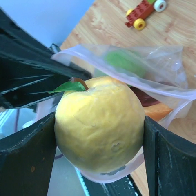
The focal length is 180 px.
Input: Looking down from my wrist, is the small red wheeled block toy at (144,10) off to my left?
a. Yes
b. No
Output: b
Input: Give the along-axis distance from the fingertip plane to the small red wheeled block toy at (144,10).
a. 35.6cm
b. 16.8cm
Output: a
